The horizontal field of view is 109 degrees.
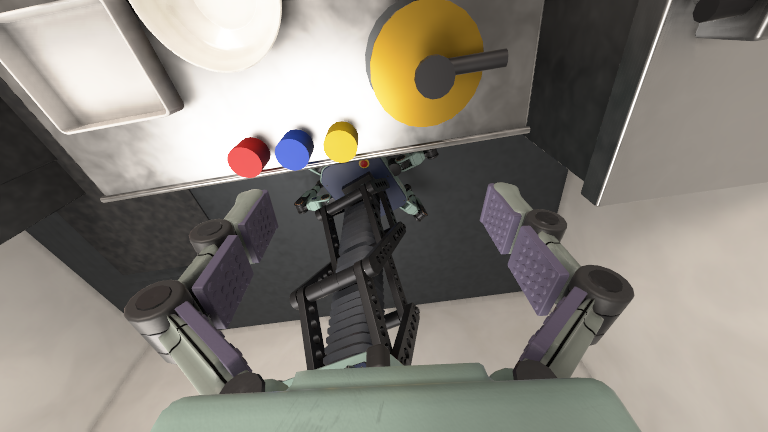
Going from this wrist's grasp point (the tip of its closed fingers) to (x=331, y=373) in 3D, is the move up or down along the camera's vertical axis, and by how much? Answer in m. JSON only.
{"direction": "down", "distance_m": 0.037}

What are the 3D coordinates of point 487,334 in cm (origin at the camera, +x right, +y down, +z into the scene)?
(76.5, 87.6, 202.6)

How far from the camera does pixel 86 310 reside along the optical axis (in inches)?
79.03

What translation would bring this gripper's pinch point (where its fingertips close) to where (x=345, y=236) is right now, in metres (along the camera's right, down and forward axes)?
(-0.136, 0.080, 0.848)

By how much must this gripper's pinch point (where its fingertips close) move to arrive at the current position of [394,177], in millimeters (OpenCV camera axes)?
(52, -177, 1164)

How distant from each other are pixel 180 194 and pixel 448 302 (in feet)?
6.737

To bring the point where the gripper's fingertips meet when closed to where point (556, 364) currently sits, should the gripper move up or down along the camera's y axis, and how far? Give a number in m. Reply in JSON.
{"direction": "down", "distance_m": 0.043}

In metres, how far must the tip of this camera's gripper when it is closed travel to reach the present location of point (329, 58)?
0.477

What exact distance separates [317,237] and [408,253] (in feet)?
2.137

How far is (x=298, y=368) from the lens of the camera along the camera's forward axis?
80.54 inches

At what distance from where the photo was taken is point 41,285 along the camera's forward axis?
178.4 centimetres

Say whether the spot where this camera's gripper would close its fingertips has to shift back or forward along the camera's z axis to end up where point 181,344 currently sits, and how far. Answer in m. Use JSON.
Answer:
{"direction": "back", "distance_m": 0.066}

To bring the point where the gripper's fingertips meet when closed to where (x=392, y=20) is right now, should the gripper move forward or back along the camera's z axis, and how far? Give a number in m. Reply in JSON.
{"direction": "forward", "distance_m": 0.233}

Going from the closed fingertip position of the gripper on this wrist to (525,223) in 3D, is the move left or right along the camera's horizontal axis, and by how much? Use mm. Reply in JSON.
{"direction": "right", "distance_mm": 59}

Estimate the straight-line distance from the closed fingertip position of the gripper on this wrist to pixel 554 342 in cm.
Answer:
9.2

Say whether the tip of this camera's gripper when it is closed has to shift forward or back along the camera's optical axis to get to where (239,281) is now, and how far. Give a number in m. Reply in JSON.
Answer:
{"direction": "back", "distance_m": 0.037}

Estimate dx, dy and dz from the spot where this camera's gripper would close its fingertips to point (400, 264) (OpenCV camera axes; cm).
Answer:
(12.5, 36.7, 190.1)

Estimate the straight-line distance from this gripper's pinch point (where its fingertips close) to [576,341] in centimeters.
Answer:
9.4

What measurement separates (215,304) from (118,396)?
10.229 feet

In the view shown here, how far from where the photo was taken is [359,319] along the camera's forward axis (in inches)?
26.72
